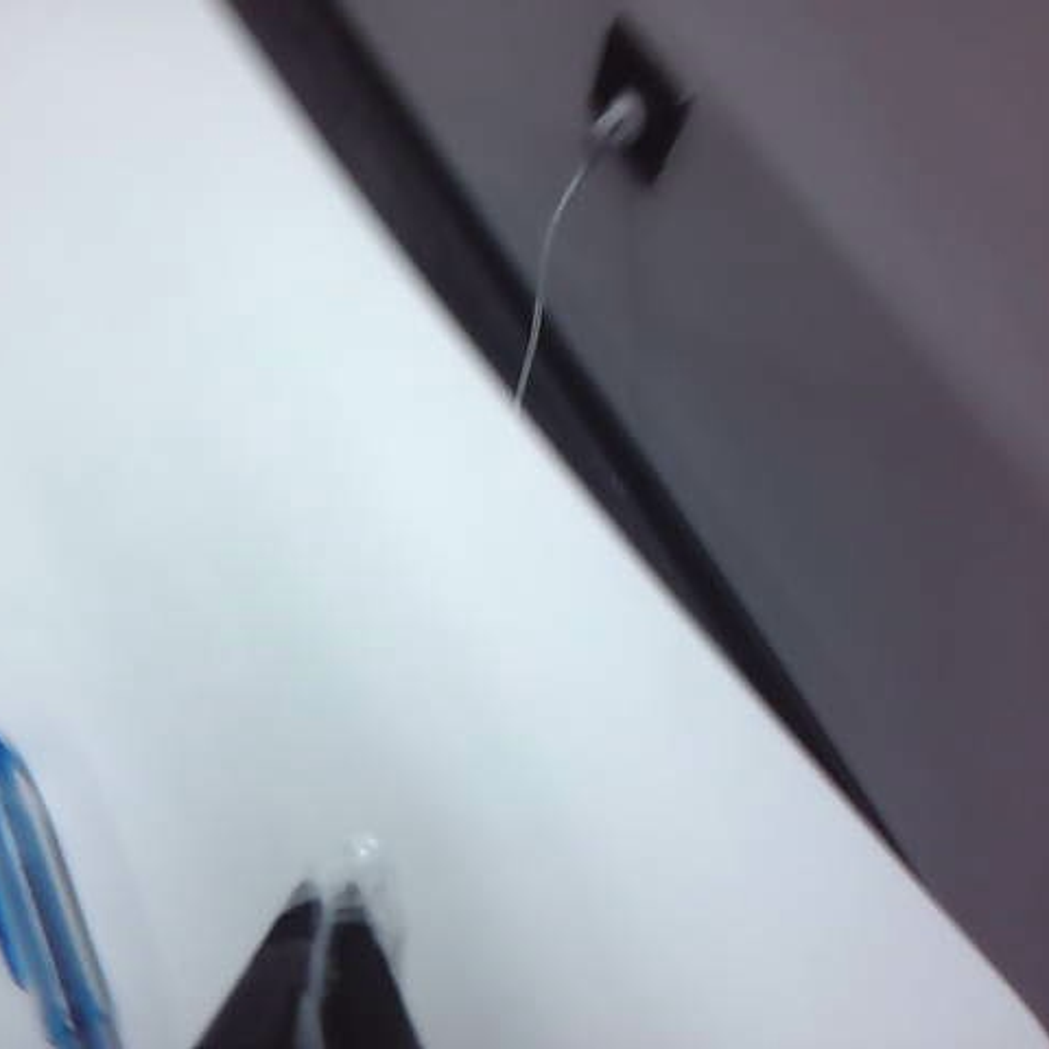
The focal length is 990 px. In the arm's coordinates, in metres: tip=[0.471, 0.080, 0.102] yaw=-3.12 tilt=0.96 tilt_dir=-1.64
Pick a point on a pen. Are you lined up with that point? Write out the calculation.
Pen: pixel (31, 886)
Where the gripper would land, going straight down: (290, 929)
Offset right in the picture: about -0.056 m
Offset up in the picture: about 0.007 m
Picture right, in the arm's axes = (cos(yaw), sin(yaw)) = (cos(-3.12), sin(-3.12)) = (-1.000, -0.022)
Picture up, in the arm's axes = (-sin(yaw), cos(yaw)) = (0.022, -1.000)
Move = offset right * picture right + offset up * picture up = -0.056 * (-1.000, -0.022) + 0.007 * (0.022, -1.000) = (0.056, -0.006) m
Target = tip + move = (0.471, 0.080) + (0.056, -0.006) = (0.527, 0.074) m
Distance to move = sqrt(0.056^2 + (-0.006)^2) = 0.056 m
Lined up (within 0.02 m)? 0.056 >= 0.02, so no
